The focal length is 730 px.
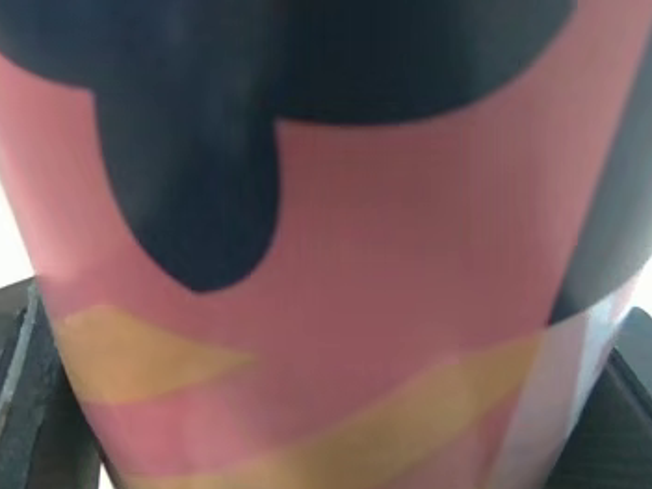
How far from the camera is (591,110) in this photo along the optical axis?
1.84 inches

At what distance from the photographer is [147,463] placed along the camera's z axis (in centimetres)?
6.0

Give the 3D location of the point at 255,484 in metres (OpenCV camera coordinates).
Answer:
(-0.006, 0.019, 0.057)

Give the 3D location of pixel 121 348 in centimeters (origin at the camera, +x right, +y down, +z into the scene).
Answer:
(-1.5, 0.8, 5.3)

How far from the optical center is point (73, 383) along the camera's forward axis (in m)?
0.062

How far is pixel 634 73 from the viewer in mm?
46

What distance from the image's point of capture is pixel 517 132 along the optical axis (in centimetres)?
4.6

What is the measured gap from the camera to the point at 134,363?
53 millimetres

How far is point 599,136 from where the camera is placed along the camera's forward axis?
0.158 feet

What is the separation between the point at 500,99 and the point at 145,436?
37 millimetres

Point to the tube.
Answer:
(275, 140)

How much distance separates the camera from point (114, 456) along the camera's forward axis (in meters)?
0.064
